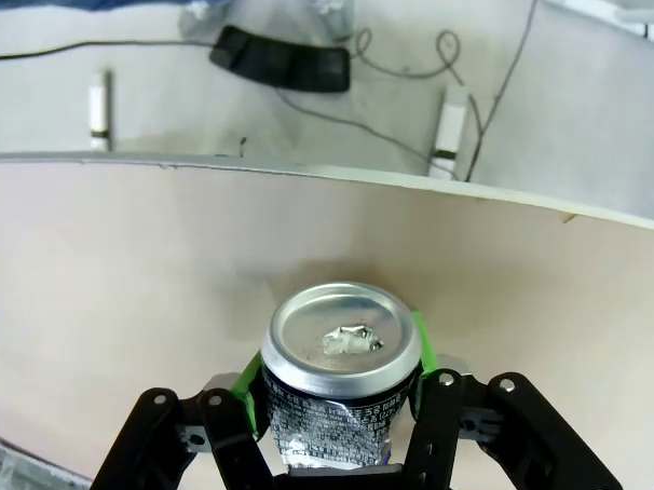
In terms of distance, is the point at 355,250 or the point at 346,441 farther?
the point at 355,250

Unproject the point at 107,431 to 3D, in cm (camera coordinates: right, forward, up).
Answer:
(-15.4, 22.3, -12.9)

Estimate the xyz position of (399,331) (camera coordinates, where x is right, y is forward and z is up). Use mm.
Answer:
(22, 118, -27)

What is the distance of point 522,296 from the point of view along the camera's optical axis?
14.4cm

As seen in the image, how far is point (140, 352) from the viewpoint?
0.18m

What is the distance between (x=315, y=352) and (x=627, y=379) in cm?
17.8

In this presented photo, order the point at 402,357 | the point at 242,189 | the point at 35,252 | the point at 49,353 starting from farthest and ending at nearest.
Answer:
the point at 49,353 → the point at 35,252 → the point at 242,189 → the point at 402,357

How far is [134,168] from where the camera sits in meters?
0.14

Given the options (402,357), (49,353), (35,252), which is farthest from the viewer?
(49,353)

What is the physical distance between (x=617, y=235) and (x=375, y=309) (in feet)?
0.34

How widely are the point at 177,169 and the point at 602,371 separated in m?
0.22

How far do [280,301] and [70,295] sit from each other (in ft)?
0.36

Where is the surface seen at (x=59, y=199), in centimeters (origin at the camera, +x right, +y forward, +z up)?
(-11.7, 14.4, 2.0)

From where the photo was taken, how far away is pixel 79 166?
13.7cm

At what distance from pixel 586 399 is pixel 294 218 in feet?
0.59

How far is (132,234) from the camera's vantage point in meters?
0.15

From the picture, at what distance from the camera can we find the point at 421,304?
0.497ft

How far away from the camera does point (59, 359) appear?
194 millimetres

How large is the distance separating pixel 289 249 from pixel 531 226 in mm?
90

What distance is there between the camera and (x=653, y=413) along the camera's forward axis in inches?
6.81

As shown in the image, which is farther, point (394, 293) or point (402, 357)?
point (394, 293)

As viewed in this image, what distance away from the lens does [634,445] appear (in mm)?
188

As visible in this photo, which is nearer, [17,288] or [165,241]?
[165,241]
